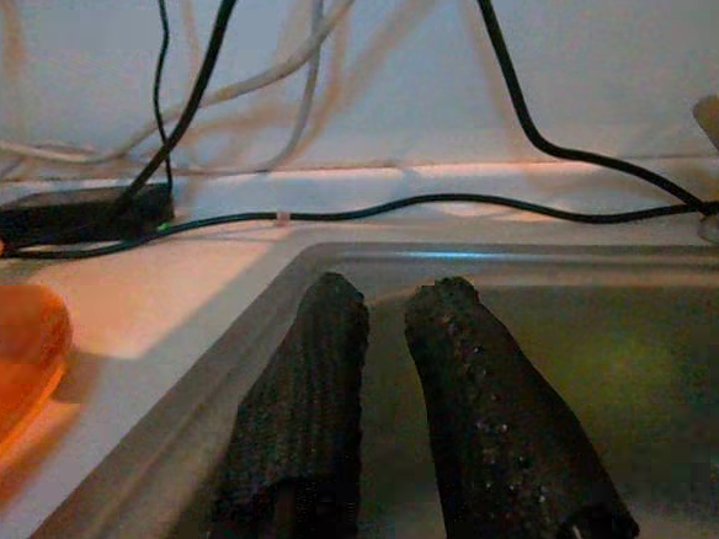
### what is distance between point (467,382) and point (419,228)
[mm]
279 mm

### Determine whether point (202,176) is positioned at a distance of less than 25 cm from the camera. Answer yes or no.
no

